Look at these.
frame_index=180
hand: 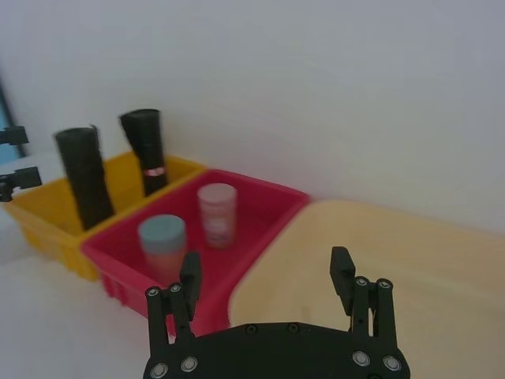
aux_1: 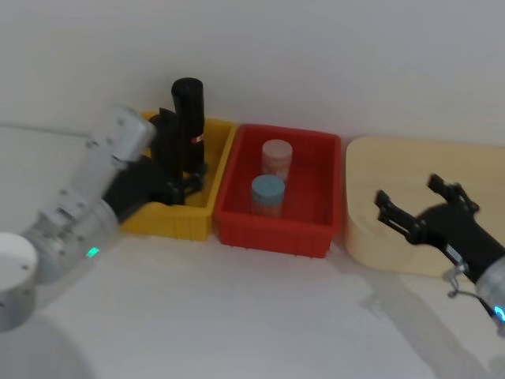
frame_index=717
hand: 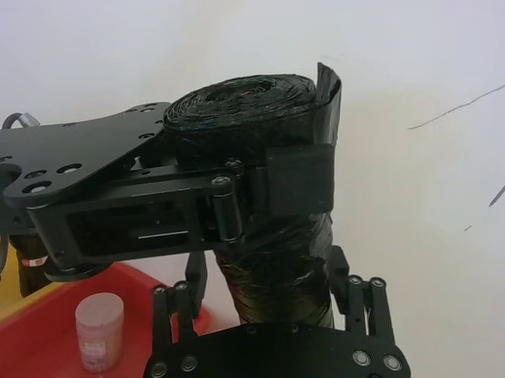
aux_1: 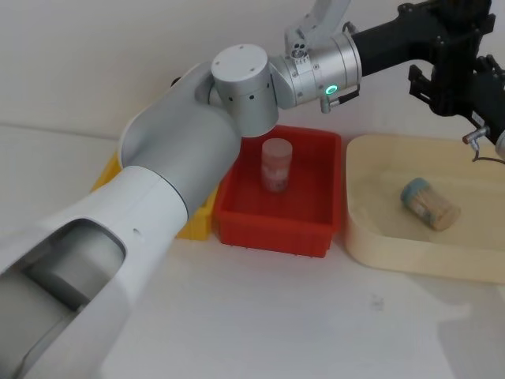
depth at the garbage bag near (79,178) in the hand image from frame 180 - 39 cm
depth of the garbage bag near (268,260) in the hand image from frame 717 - 12 cm
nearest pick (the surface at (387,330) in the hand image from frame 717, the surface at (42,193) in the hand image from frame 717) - the surface at (42,193) in the hand image from frame 717
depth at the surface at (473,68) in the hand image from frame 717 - 22 cm
